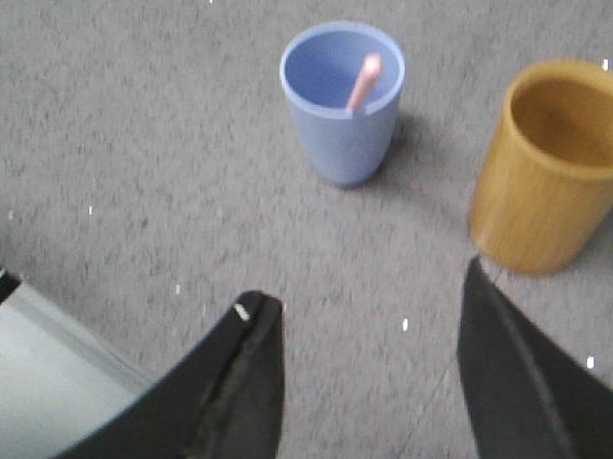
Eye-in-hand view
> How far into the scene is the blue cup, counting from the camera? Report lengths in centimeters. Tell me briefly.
Roughly 40.5 cm.
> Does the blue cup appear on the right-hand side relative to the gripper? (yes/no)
no
